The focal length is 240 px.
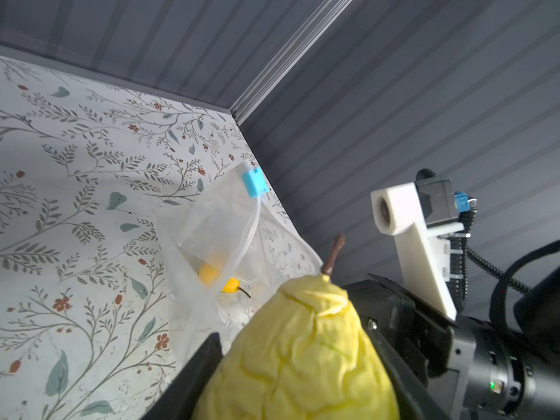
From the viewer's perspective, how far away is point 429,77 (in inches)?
19.42

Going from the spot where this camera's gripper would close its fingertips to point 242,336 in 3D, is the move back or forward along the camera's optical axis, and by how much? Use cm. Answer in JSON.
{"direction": "back", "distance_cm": 2.2}

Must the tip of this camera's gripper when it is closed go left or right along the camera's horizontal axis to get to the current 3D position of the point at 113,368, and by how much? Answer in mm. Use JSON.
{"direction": "left", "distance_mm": 172}

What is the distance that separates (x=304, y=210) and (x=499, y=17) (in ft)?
1.819

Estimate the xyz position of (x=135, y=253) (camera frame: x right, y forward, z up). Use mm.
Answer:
(-187, 316, -53)

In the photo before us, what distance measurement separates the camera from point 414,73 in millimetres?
506

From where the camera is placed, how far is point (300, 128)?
2.167 ft

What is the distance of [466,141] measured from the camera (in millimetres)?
477

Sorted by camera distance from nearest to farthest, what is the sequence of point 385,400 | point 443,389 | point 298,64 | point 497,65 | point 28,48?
1. point 385,400
2. point 443,389
3. point 28,48
4. point 497,65
5. point 298,64

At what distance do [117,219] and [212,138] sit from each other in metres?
0.296

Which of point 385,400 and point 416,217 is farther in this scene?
point 416,217

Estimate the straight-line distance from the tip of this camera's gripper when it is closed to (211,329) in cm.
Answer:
26.0

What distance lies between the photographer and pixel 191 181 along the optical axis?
1.470 ft

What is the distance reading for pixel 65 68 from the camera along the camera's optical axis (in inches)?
15.00

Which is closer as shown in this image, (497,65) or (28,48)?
(28,48)

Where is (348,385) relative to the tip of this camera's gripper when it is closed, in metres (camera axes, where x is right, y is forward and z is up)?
(0.014, -0.034, 0.008)

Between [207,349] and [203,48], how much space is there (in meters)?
0.569

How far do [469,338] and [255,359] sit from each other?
0.122m

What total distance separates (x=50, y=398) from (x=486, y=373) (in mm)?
335

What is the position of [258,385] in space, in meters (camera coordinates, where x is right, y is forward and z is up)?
(-0.005, 0.060, -0.042)

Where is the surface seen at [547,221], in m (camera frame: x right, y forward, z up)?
(0.524, 0.433, -0.020)

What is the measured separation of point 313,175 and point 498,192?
412 millimetres

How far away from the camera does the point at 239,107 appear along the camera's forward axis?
0.726 metres

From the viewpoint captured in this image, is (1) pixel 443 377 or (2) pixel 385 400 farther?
(1) pixel 443 377

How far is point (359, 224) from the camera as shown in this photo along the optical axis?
2.023ft

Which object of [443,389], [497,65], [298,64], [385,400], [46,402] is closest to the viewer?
[385,400]

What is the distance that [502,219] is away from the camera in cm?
46.7
